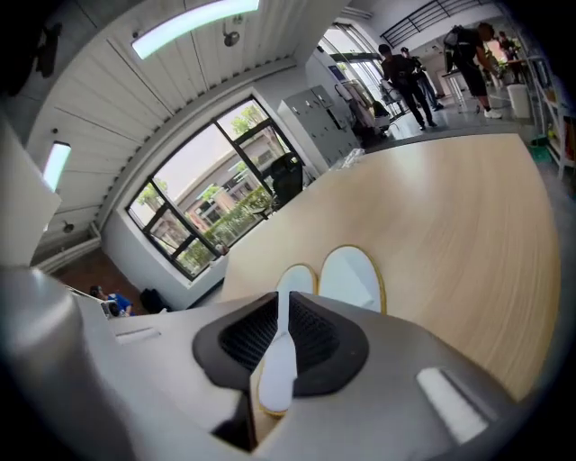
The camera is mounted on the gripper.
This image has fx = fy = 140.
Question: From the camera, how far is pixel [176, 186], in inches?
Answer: 81.5 inches

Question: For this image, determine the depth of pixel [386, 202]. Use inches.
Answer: 10.9 inches

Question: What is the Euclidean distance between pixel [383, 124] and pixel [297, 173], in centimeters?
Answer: 292.0 centimeters

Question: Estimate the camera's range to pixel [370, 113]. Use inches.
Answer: 82.7 inches

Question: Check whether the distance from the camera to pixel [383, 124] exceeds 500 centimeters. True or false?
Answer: false

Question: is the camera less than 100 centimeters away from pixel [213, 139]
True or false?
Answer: false

